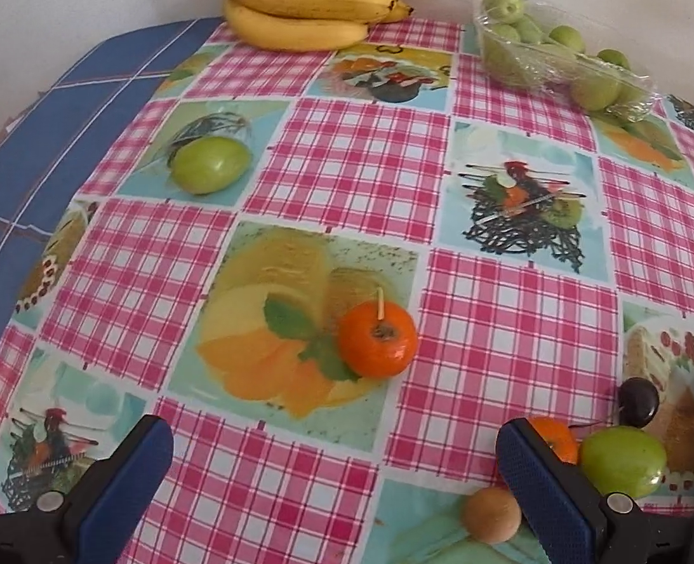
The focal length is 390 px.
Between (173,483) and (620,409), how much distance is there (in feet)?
0.76

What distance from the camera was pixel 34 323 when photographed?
0.697 feet

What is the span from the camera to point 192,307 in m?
0.21

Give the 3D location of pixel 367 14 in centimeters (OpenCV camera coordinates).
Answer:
(2.2, -24.7, 29.9)

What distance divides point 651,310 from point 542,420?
0.12 metres

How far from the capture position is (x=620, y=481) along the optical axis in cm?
12.6

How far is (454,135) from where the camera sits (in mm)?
262

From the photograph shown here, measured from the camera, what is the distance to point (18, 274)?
0.24m

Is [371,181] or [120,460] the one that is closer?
[120,460]

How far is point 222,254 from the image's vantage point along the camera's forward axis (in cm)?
22.6

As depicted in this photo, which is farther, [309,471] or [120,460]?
[309,471]

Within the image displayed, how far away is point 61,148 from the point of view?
0.31m

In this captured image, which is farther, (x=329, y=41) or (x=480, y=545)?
(x=329, y=41)

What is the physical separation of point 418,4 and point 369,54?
0.374 feet

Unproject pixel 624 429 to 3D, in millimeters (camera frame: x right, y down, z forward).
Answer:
(128, 65, 136)

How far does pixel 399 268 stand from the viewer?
214 mm

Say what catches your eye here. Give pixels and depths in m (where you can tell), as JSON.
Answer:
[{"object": "clear crinkled plastic tray", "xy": [560, 59]}, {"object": "pink-checked picture-printed tablecloth", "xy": [344, 161], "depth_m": 0.256}]

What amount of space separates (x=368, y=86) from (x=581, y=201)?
0.19m
